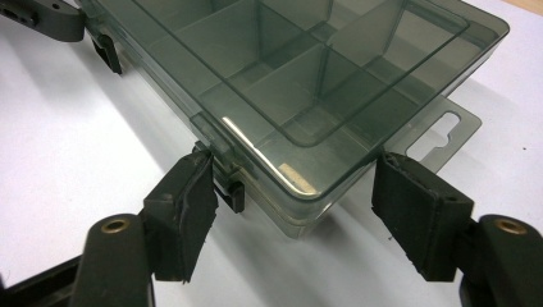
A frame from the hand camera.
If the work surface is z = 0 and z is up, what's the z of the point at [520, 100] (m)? 0.000 m.
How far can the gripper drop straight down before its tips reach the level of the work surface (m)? 0.024 m.
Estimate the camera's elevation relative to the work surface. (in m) 0.123 m.
